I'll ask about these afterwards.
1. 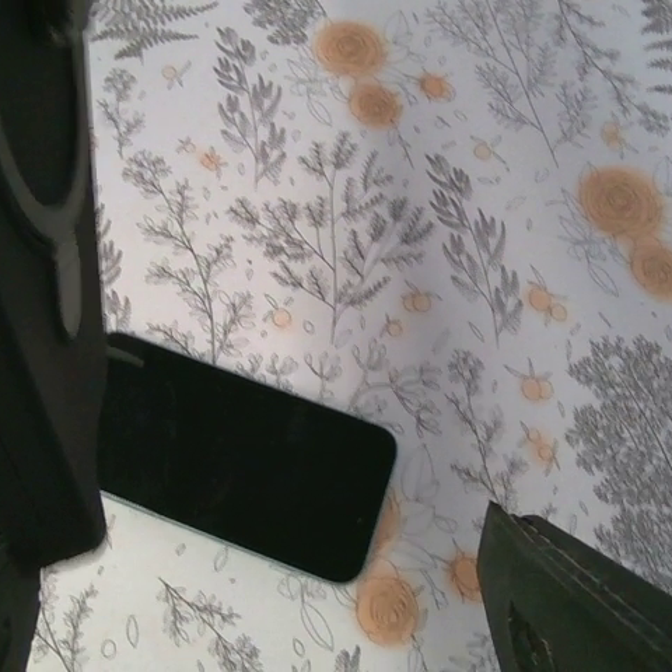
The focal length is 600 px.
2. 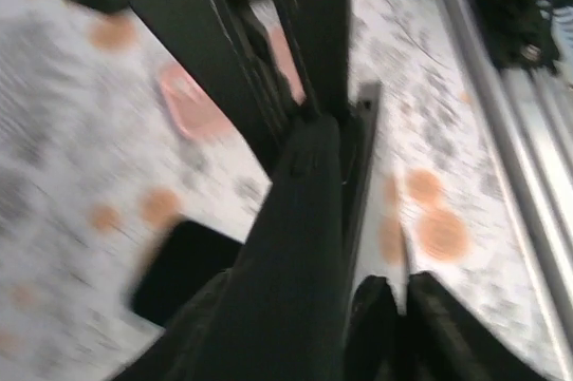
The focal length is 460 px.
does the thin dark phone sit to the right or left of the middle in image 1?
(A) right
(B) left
(B) left
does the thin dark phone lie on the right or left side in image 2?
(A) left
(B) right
(A) left
